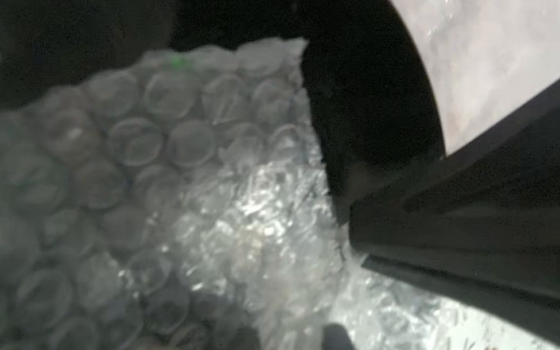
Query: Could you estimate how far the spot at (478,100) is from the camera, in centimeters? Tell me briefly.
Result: Close to 18.3cm.
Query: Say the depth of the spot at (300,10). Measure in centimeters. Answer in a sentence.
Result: It's 10.4cm away.
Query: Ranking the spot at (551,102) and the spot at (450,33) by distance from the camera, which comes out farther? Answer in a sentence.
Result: My answer is the spot at (450,33).
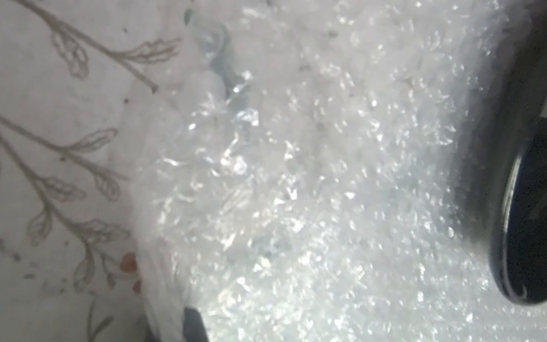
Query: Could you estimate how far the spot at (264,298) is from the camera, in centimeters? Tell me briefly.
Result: Close to 11.5cm.
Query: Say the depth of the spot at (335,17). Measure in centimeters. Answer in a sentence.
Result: It's 9.6cm away.
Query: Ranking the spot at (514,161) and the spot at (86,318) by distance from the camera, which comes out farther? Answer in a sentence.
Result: My answer is the spot at (514,161).
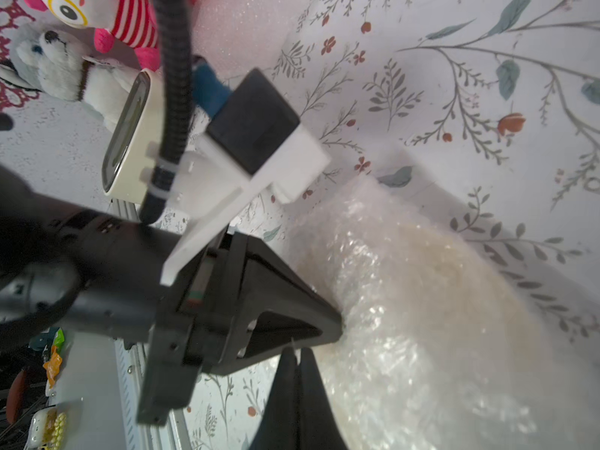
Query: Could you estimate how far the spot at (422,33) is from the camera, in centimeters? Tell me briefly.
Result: Close to 18.3cm.
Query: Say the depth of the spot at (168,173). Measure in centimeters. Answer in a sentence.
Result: It's 9.8cm away.
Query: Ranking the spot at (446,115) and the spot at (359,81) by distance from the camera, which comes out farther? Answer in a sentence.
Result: My answer is the spot at (359,81).
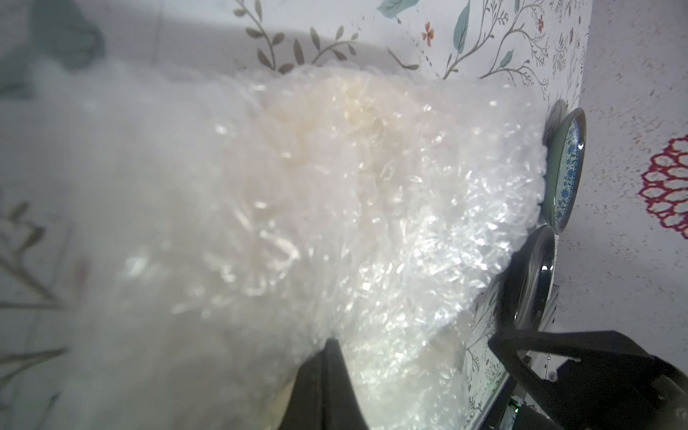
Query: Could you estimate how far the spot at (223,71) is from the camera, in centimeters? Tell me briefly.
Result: Close to 7.3cm.
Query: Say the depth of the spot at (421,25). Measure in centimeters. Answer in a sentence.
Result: It's 12.0cm away.
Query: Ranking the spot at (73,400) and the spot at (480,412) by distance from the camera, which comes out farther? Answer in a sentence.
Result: My answer is the spot at (480,412).
